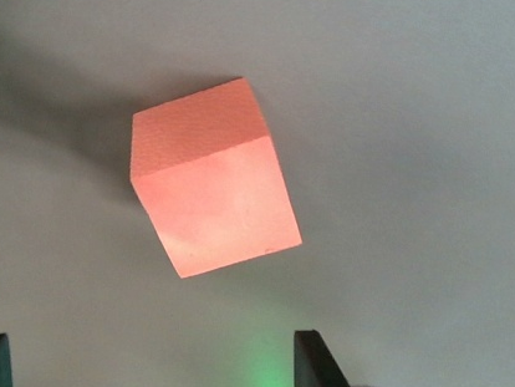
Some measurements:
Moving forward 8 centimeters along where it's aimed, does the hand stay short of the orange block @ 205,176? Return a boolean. false
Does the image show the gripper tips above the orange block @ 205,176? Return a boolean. false
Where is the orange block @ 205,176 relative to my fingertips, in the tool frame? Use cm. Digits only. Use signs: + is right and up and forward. [2, 5, 3]
